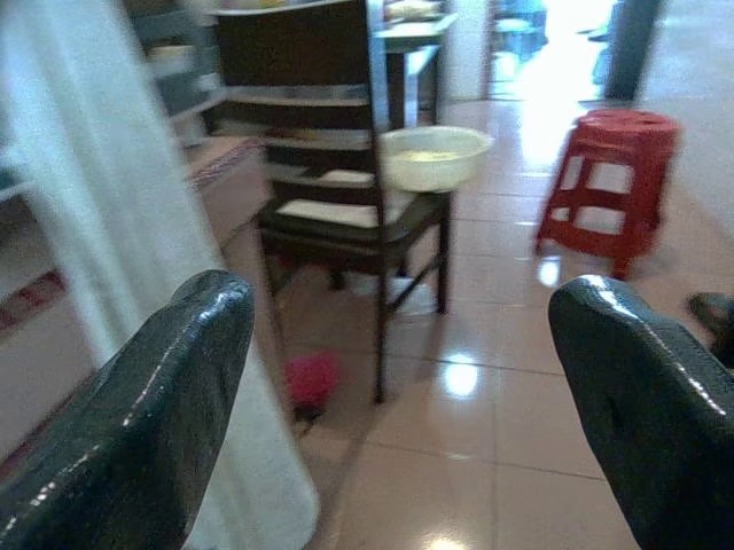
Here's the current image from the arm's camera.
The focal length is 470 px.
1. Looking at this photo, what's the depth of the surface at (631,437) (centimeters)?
7.2 cm
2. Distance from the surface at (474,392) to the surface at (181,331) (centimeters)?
112.7 cm
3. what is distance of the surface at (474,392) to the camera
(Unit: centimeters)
112.5 cm
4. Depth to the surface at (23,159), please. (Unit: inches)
11.6 in
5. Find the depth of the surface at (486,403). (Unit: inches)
43.1 in
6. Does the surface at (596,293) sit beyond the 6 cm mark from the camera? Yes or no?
Yes
